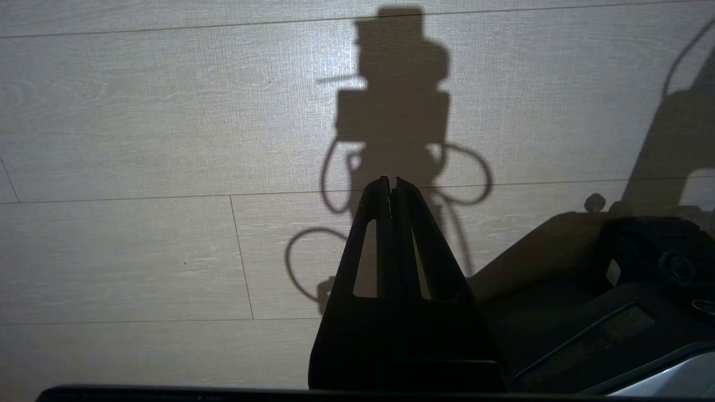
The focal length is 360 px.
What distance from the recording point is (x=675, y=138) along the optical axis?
1.392ft

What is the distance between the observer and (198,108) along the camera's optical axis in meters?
0.42

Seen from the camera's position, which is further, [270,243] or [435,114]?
[270,243]

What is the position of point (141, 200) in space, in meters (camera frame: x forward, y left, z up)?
(0.466, 0.280, 0.007)

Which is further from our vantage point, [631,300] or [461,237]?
[461,237]

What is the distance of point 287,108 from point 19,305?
0.51m

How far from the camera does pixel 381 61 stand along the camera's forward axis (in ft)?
1.32

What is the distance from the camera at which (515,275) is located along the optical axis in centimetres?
49.4

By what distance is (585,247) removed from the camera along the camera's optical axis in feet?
1.56

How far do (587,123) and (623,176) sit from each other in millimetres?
87

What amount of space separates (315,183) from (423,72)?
0.18m

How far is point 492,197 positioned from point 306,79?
268mm

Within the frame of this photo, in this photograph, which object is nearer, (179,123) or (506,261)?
(179,123)

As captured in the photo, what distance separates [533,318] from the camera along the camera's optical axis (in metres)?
0.43

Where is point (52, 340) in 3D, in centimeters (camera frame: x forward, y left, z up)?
(55.8, 47.5, -21.1)

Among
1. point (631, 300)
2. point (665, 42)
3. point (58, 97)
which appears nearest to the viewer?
point (631, 300)

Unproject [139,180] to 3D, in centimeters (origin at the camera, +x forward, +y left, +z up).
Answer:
(45.5, 27.6, 3.1)

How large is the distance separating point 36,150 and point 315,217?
1.169 ft

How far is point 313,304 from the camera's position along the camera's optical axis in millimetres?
516

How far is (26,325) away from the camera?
0.55 meters

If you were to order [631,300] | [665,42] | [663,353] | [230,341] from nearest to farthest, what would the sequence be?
[663,353]
[631,300]
[665,42]
[230,341]

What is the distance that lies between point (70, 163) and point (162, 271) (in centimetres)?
17.7

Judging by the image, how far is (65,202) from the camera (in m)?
0.47
